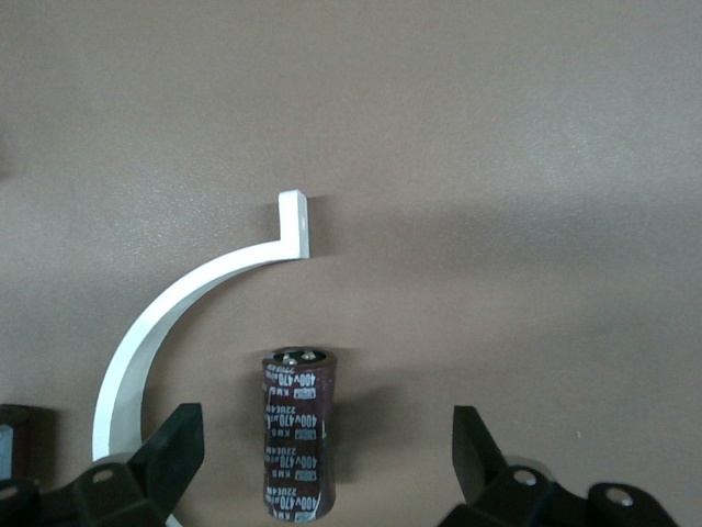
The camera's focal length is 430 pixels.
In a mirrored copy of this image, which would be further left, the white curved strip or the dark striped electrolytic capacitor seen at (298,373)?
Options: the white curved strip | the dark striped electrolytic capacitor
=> the dark striped electrolytic capacitor
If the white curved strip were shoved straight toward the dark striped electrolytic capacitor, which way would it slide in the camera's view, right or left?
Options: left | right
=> right
